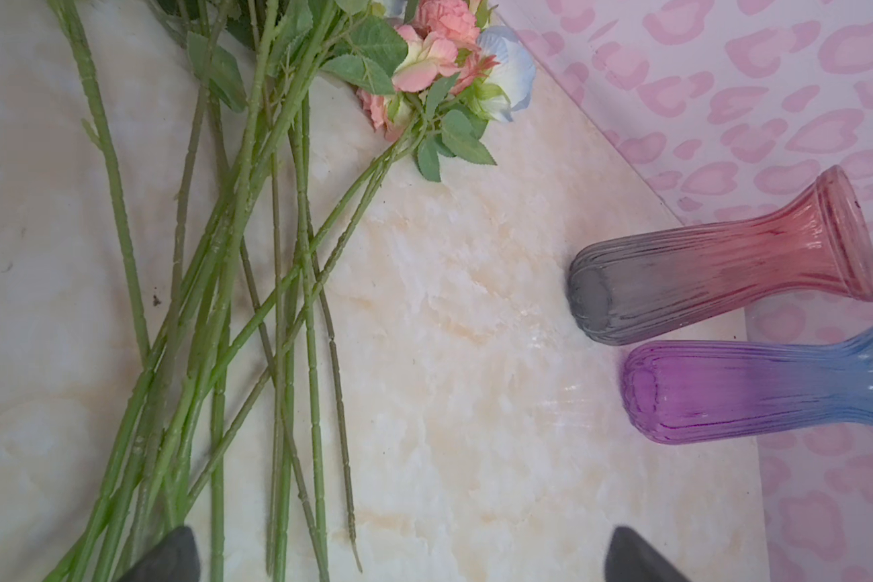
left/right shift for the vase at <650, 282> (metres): 0.235 to the right
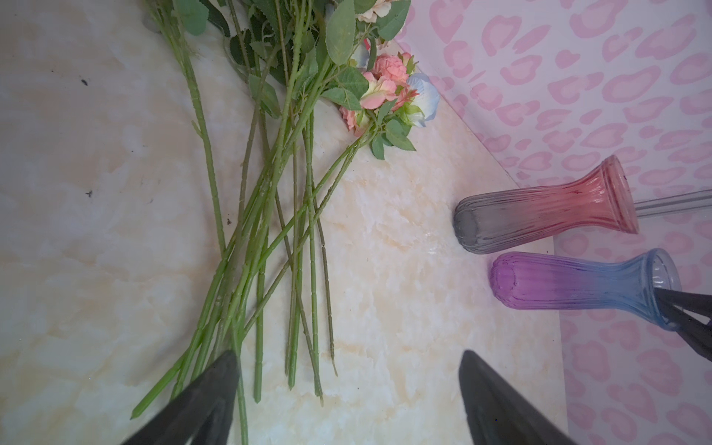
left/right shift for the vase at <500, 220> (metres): 0.253 to the right
